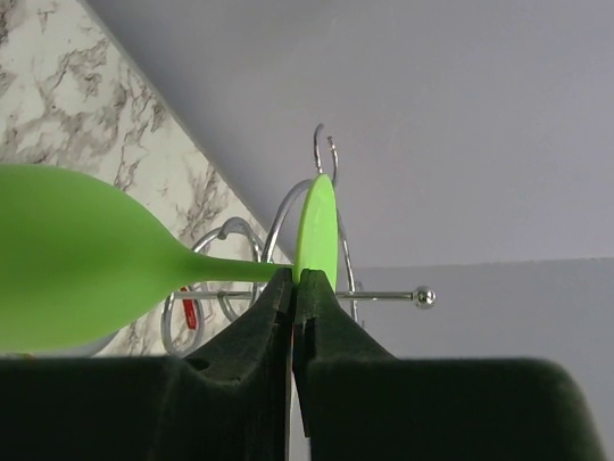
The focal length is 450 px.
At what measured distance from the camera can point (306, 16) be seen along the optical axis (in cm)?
43.3

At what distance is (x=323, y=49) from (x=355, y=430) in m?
0.477

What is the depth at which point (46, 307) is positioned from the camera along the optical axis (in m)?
0.154

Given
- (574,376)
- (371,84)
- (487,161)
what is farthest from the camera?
(574,376)

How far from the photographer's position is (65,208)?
6.37 inches

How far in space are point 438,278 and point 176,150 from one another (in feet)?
1.749

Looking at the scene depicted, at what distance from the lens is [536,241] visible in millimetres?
726

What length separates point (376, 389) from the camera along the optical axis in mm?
33

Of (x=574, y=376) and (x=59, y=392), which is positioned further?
(x=574, y=376)

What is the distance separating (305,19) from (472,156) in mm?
277

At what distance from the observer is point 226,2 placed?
1.424 ft

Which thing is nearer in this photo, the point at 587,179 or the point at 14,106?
the point at 14,106

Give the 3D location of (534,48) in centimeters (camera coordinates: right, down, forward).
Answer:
(22.3, -17.8, 42.3)

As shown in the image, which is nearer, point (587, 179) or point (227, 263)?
point (227, 263)

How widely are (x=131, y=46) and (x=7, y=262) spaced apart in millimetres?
405

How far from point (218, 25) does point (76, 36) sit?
0.134 m

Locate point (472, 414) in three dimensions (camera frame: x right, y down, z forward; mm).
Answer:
(12, 13, 32)

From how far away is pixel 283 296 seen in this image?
11.3 centimetres

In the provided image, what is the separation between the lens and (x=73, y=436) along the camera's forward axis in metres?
0.031

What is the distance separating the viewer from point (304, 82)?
19.87 inches

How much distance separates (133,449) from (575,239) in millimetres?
804

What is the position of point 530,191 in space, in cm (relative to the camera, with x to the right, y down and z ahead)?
(31.4, -5.4, 61.6)

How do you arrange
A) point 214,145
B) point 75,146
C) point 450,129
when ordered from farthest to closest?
point 214,145
point 450,129
point 75,146
